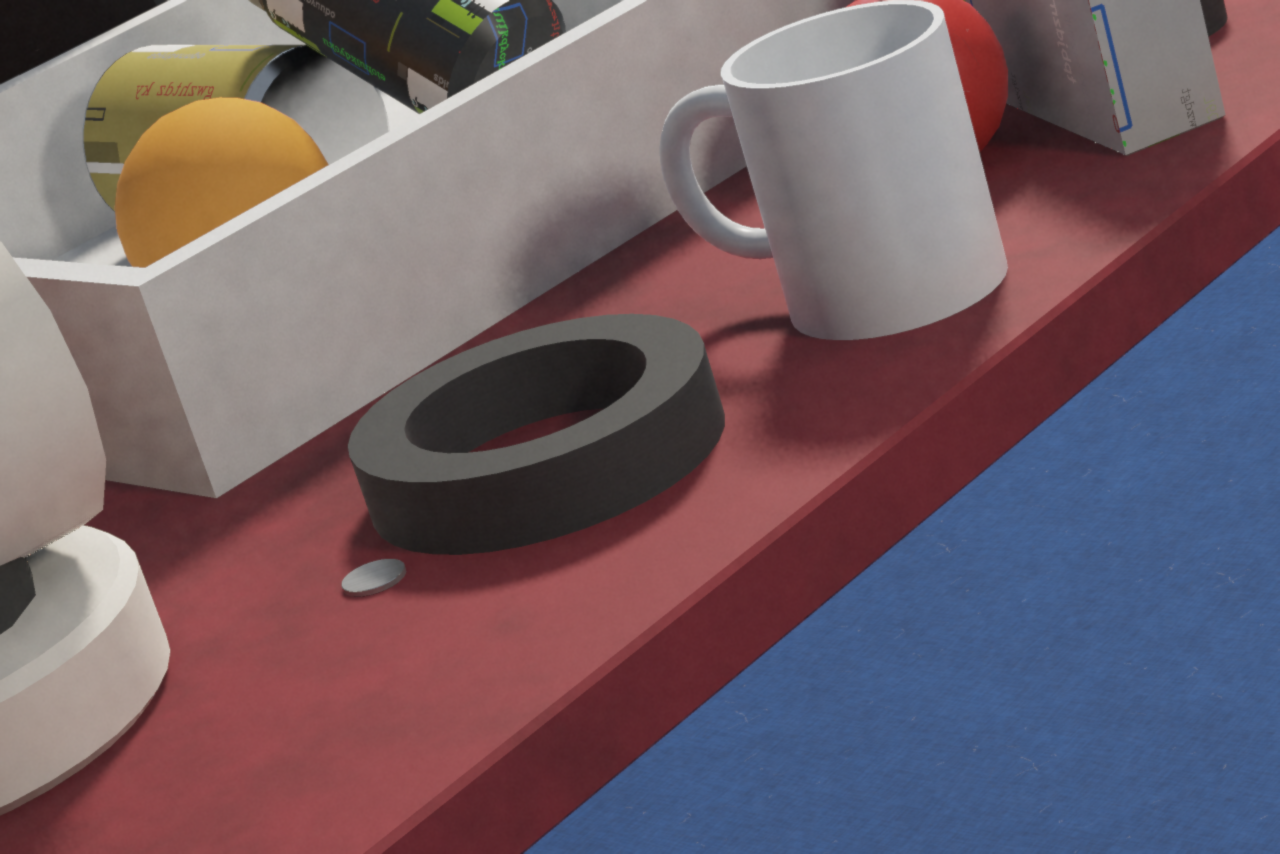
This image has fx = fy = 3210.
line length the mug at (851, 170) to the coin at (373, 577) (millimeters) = 191
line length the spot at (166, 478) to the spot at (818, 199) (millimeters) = 234
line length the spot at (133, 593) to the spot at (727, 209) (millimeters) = 329
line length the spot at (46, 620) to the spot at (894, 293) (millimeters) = 280
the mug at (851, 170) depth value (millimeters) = 970
